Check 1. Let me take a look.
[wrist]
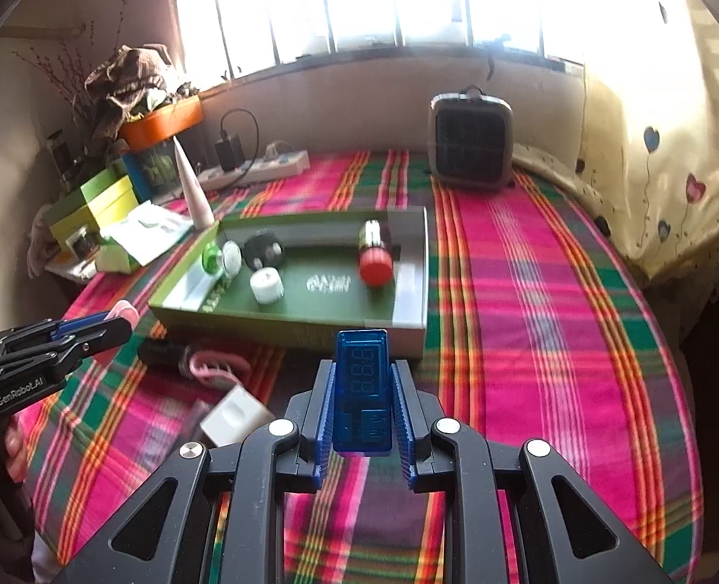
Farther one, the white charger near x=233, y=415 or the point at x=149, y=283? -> the point at x=149, y=283
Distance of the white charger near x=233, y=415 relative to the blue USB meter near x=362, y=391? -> ~9.8 centimeters
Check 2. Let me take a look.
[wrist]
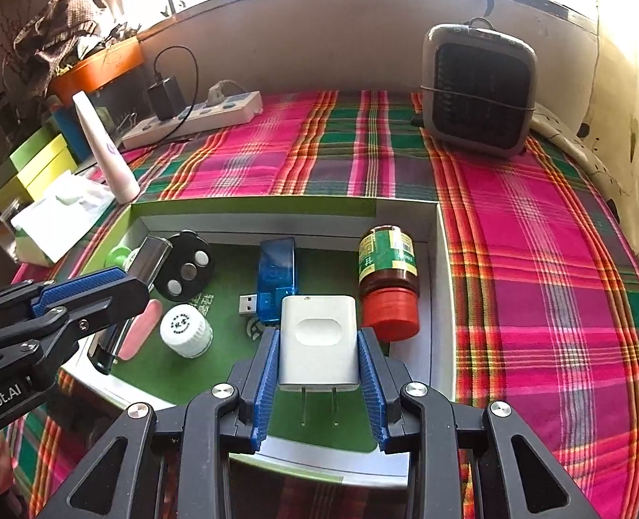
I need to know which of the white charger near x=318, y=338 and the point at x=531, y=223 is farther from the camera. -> the point at x=531, y=223
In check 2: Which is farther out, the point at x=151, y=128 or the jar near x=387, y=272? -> the point at x=151, y=128
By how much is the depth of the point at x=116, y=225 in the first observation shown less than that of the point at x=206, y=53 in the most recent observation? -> 10.2 centimeters
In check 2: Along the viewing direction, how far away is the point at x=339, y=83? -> ~42.4 centimeters
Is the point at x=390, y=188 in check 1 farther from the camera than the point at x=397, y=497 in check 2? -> yes
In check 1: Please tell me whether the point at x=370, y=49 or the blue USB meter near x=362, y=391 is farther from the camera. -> the point at x=370, y=49
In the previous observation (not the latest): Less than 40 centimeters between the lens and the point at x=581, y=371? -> yes
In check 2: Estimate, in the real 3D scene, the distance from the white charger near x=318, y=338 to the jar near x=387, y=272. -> ~4.8 centimeters
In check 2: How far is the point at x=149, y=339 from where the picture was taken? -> ~16.0 centimeters
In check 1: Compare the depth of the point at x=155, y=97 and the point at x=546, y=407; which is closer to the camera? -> the point at x=546, y=407
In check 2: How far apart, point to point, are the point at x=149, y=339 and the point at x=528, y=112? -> ~37.0 centimeters
